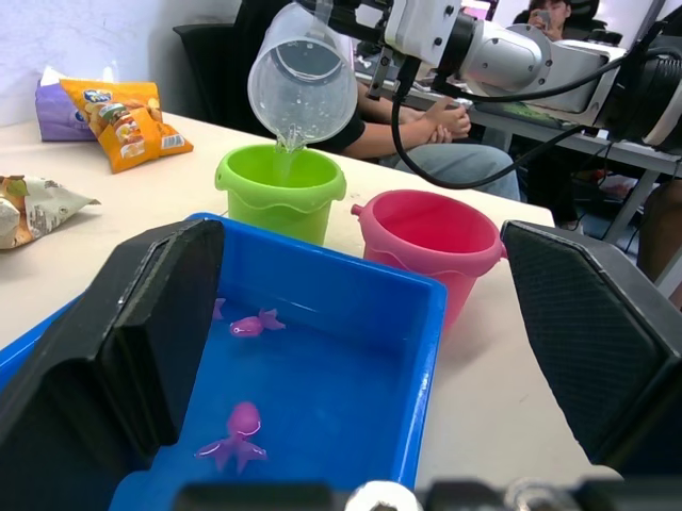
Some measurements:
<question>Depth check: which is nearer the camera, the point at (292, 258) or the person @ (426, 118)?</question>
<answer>point at (292, 258)</answer>
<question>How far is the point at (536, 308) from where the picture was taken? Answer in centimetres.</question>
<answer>8.4</answer>
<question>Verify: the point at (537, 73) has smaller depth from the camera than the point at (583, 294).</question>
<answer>no</answer>
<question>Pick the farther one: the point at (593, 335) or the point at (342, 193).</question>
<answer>point at (342, 193)</answer>
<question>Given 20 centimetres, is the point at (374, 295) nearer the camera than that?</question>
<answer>no</answer>
